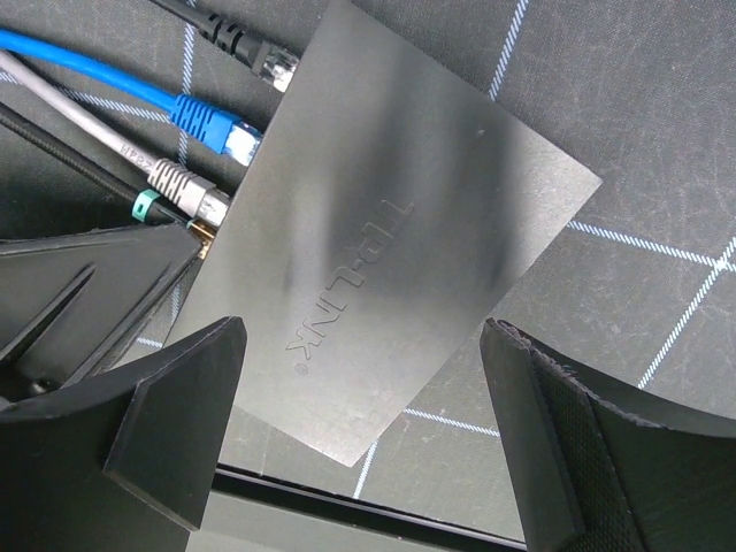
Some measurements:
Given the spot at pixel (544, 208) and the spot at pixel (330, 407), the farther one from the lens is the spot at pixel (330, 407).
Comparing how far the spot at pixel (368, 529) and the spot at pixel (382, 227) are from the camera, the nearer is the spot at pixel (382, 227).
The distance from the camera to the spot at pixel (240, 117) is 7in.
